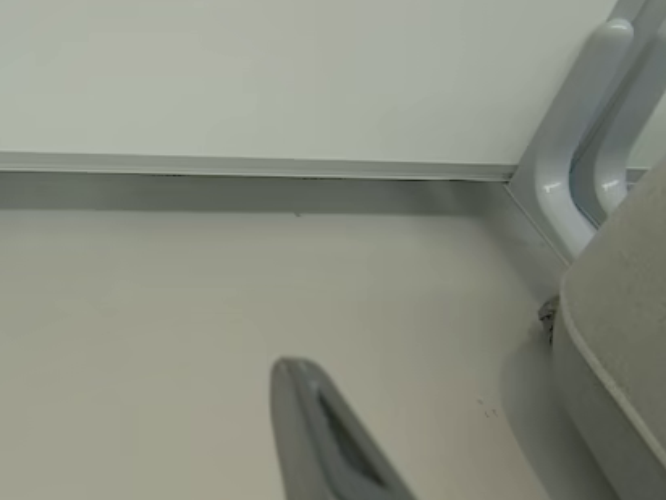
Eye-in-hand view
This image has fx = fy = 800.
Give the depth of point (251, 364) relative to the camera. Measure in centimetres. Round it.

68cm

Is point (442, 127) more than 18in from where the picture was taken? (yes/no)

yes

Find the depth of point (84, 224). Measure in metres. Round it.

0.75m

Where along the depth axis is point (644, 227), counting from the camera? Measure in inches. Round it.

24in

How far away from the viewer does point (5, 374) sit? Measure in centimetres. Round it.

58cm

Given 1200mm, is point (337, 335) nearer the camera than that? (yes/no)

yes

